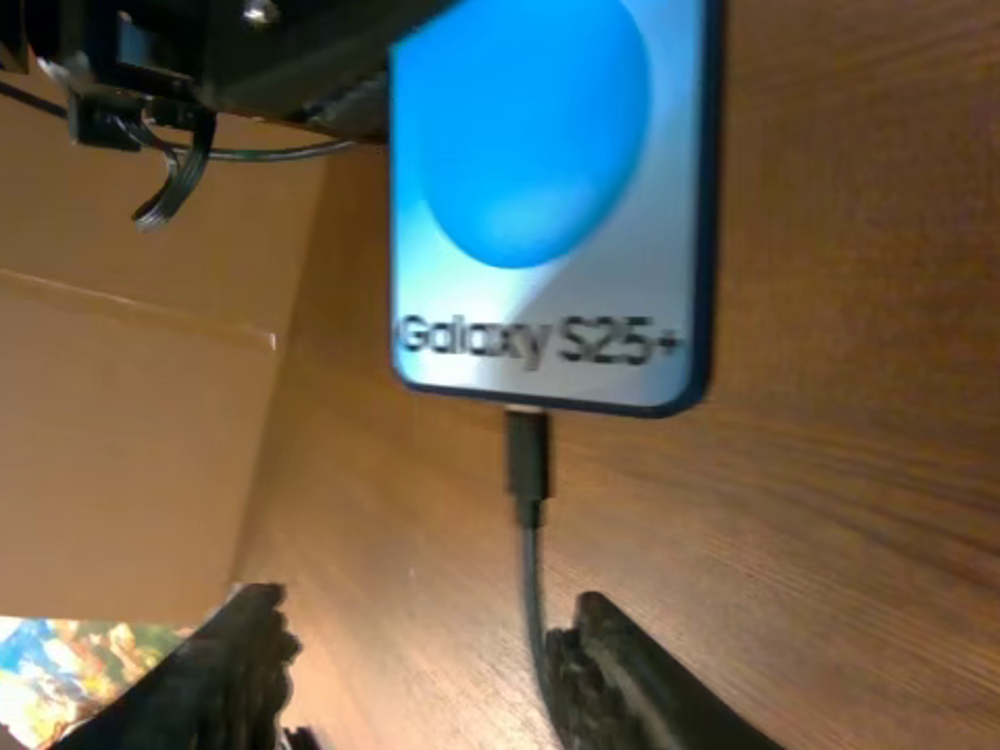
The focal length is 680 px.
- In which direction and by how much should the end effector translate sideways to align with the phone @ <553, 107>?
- Right by 0.9 in
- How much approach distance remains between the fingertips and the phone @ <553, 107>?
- 2.6 in
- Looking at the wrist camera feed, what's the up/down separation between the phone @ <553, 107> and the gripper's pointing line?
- Up by 2.5 in
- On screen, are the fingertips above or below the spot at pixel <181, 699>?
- Above
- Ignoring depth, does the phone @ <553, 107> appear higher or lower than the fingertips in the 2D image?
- Higher
